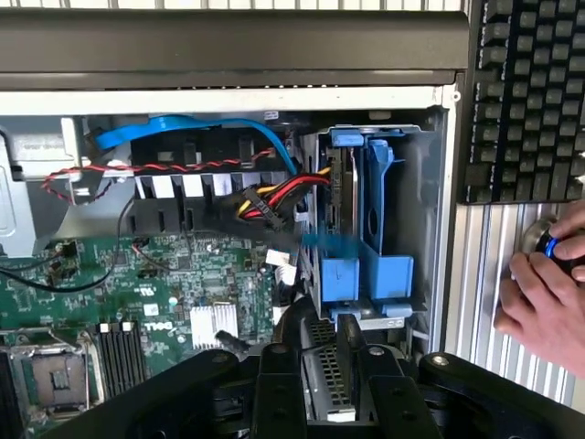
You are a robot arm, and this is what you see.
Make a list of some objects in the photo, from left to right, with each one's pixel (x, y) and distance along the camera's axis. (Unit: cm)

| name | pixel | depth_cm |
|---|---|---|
| blue flat cable | [115, 137] | 19.1 |
| green motherboard | [169, 311] | 35.6 |
| black keyboard | [526, 143] | 33.3 |

